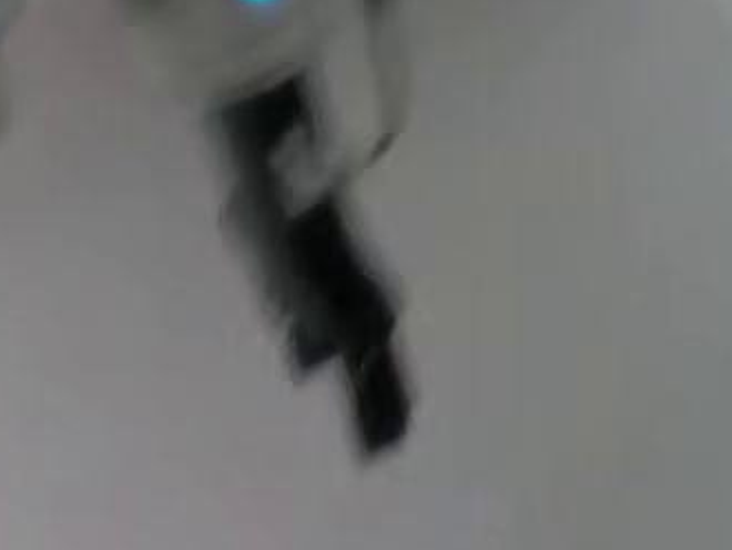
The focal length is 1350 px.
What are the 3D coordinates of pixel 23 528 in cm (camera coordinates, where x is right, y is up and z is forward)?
(-17.2, -12.8, 66.9)

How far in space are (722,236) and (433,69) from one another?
0.632 ft

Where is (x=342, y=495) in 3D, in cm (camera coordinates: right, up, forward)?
(-1.1, -10.1, 61.6)

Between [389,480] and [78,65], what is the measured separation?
1.246 ft

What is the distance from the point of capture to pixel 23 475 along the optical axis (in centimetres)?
68.7

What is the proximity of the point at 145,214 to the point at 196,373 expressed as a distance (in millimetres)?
118

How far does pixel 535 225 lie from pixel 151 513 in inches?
9.15

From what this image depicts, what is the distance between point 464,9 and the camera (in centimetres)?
75.2

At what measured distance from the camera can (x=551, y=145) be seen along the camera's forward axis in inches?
26.85

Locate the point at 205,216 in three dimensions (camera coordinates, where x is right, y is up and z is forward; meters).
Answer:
(-0.088, 0.033, 0.740)

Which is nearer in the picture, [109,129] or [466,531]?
[466,531]

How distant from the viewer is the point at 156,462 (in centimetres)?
66.3

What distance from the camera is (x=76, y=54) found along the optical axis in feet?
2.806

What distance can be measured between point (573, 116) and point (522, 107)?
0.028 meters

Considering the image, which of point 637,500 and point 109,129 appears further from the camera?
point 109,129

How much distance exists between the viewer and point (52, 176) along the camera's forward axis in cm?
80.1

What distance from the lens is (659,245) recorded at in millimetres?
630

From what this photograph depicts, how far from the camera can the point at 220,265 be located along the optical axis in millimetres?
718

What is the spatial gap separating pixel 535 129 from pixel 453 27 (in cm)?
9.2

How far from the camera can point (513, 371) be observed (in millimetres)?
620
